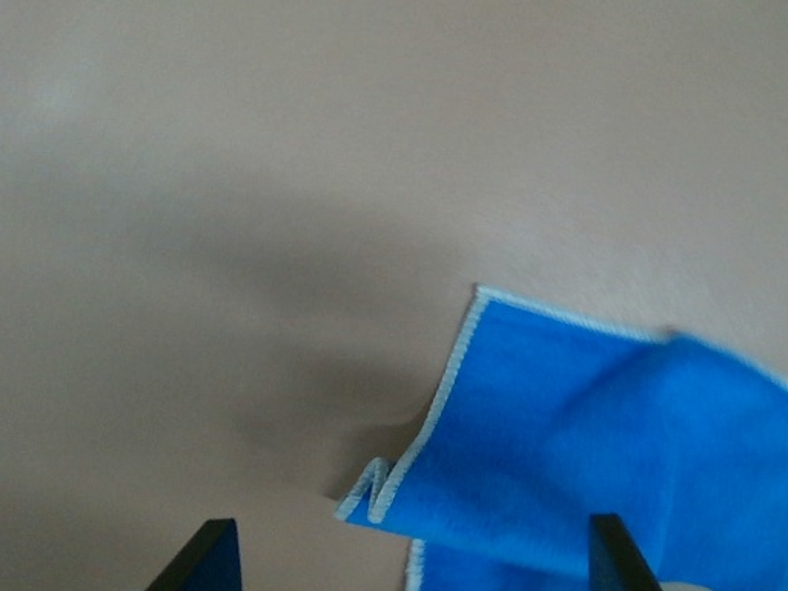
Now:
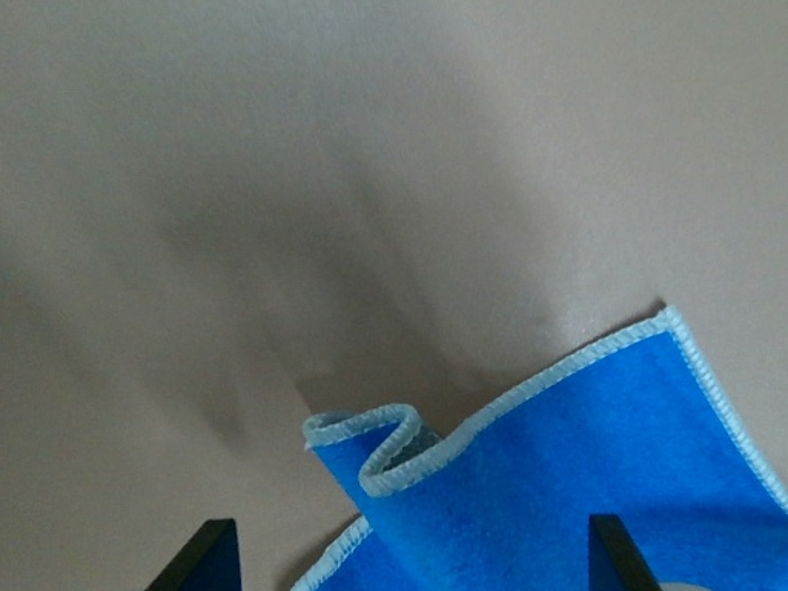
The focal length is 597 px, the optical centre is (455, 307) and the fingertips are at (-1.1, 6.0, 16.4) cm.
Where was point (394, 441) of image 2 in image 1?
[376, 484]
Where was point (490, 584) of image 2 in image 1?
[471, 519]
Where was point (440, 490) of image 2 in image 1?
[409, 492]
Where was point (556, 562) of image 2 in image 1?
[513, 481]
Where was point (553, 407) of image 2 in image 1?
[465, 392]
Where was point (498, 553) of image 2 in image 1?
[466, 500]
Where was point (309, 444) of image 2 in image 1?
[342, 520]
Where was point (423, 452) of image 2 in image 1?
[387, 478]
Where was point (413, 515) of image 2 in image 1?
[404, 516]
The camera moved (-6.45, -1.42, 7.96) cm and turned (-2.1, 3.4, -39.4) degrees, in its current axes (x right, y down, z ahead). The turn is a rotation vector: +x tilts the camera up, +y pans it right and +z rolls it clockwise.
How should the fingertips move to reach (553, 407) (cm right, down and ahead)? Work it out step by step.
Match in image 1: (465, 392)
Lens distortion: small
With the camera's turn undone = (465, 392) rotated by (2.1, -3.4, 39.4) degrees = (383, 347)
Disparity in x = 383 - 553 = -170 px
Pixels from centre = 383 - 455 = -72 px
Depth = (focal length * move right - pixels from centre * move ahead) / disparity = (597 * (-6.45) - (-72) * 7.96) / (-170) = (-3850.65 - (-573.12)) / (-170) = -3277.53 / (-170) = 19.3 cm
Right of the camera = (x - centre x) * depth / focal length = (553 - 455) * 19.3 / 597 = 3.2 cm
Down from the camera = (y - centre y) * depth / focal length = (407 - 307) * 19.3 / 597 = 3.2 cm
From the fingertips = (right, down, depth) - fingertips = (3.2, 3.2, 19.3) - (-1.1, 6.0, 16.4) = (4.3, -2.8, 2.9) cm
If I closed now, would that point be between the fingertips? no
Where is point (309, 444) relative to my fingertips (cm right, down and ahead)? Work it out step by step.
Match in image 1: (342, 520)
Lens distortion: small
With the camera's turn undone = (342, 520) rotated by (2.1, -3.4, 39.4) degrees = (205, 369)
Disparity in x = 205 - 309 = -104 px
Pixels from centre = 205 - 455 = -250 px
Depth = (focal length * move right - pixels from centre * move ahead) / disparity = (597 * (-6.45) - (-250) * 7.96) / (-104) = (-3850.65 - (-1990)) / (-104) = -1860.65 / (-104) = 17.9 cm
Right of the camera = (x - centre x) * depth / focal length = (309 - 455) * 17.9 / 597 = -4.4 cm
Down from the camera = (y - centre y) * depth / focal length = (444 - 307) * 17.9 / 597 = 4.1 cm
From the fingertips = (right, down, depth) - fingertips = (-4.4, 4.1, 17.9) - (-1.1, 6.0, 16.4) = (-3.3, -1.9, 1.5) cm
If I closed now, would that point be between the fingertips? no
